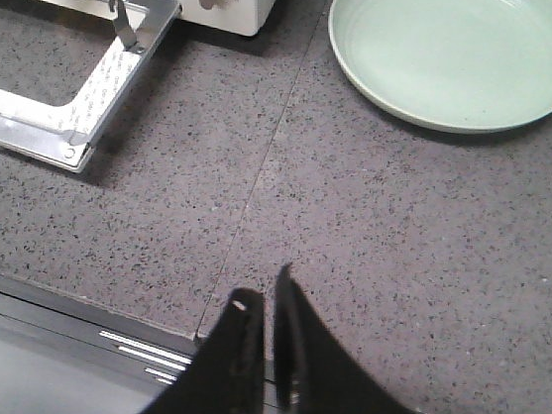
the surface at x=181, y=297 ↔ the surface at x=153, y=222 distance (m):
0.058
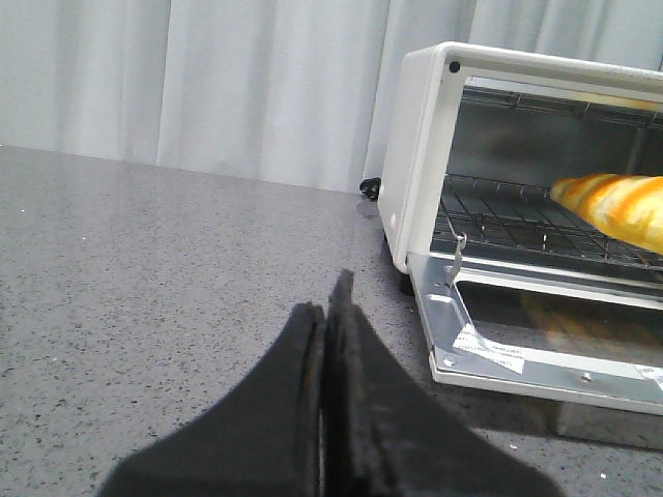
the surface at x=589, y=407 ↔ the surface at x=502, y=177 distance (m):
0.394
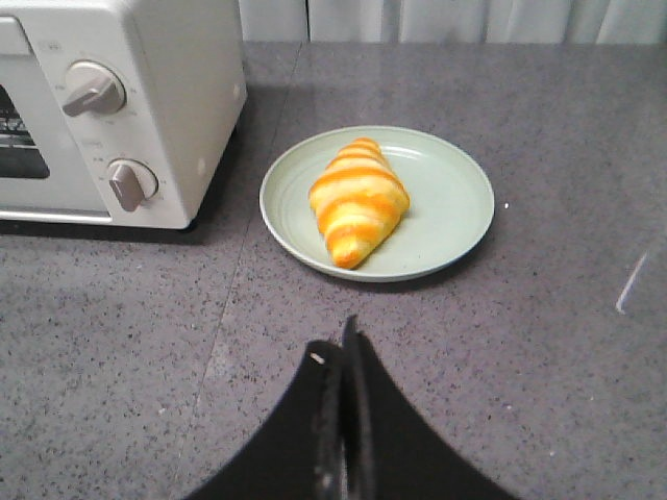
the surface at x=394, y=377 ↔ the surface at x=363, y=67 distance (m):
0.437
